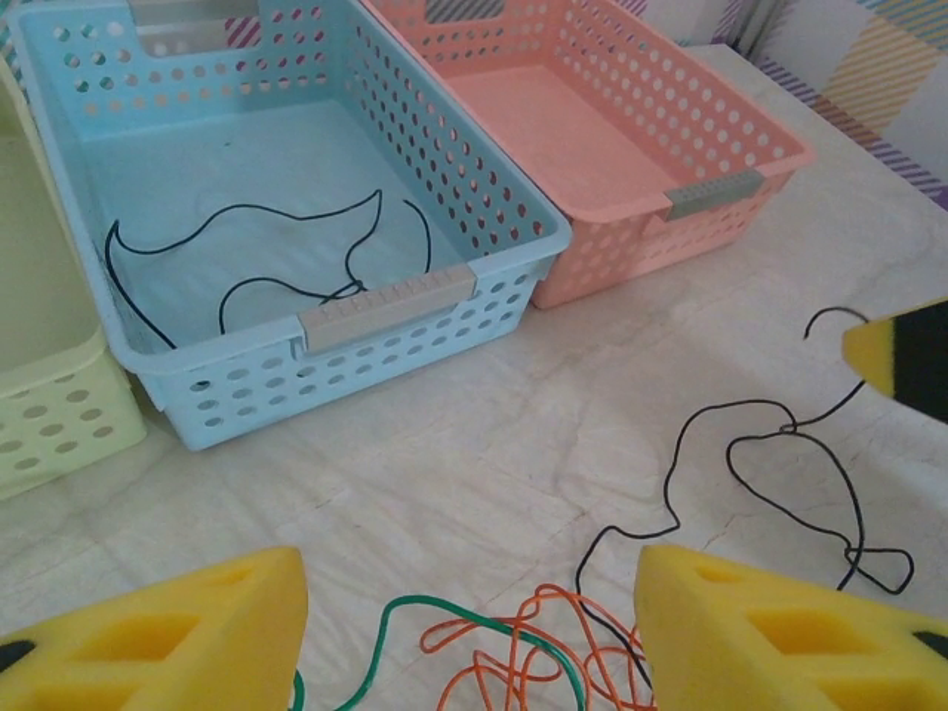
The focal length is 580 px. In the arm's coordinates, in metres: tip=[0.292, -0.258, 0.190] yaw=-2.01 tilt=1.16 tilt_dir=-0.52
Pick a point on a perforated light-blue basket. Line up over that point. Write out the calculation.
Perforated light-blue basket: at (237, 388)
Where the gripper would land: below the picture
Error right in the picture ≈ -0.078 m
Error up in the picture ≈ 0.119 m
Picture right, in the arm's axes = (cos(yaw), sin(yaw)) = (cos(-2.01), sin(-2.01)) = (-0.425, -0.905)
Picture up, in the arm's axes = (-sin(yaw), cos(yaw)) = (0.905, -0.425)
Move = error right · picture right + error up · picture up = -0.078 · (-0.425, -0.905) + 0.119 · (0.905, -0.425) = (0.141, 0.020) m
New position = tip + move = (0.292, -0.258) + (0.141, 0.020) = (0.433, -0.238) m
Distance to move = √(0.141² + 0.020²) = 0.142 m
Lined up to begin with (within 0.02 m)? 0.142 ≥ 0.02, so no
